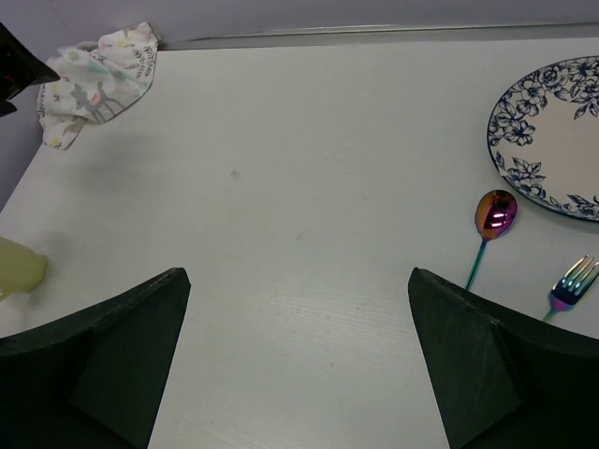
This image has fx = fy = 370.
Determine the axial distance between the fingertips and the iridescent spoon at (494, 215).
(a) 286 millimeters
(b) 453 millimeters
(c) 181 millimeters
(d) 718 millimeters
c
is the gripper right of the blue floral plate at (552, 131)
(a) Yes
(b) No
b
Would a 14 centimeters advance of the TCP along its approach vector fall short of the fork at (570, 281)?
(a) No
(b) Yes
a
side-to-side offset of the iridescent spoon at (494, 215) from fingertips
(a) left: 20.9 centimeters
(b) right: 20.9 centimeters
b
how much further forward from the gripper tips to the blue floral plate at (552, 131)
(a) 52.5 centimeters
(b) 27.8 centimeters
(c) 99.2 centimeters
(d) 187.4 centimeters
b
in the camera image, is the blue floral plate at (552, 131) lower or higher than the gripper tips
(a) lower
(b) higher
b
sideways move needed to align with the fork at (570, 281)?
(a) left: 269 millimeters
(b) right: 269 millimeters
b
